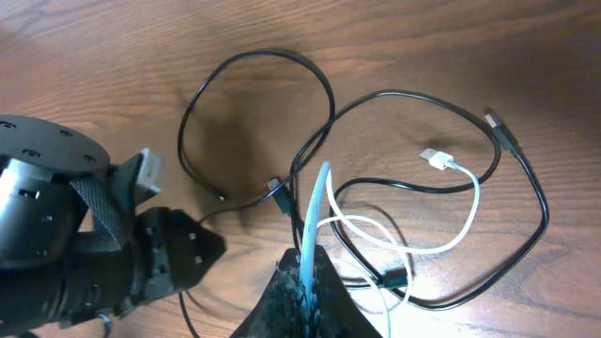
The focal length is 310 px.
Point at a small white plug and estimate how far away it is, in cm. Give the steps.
Location: (439, 159)
Opposite edges: (421, 154), (452, 164)
Size in the image = sqrt((452 - 421)**2 + (164 - 154)**2) = 33 px
Physical size ~ 2.8 cm
Distance from the camera = focal length * physical size / size in the image = 310 * 2.8 / 33 = 26.3 cm
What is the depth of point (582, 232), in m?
0.23
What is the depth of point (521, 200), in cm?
24.8
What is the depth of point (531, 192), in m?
0.25
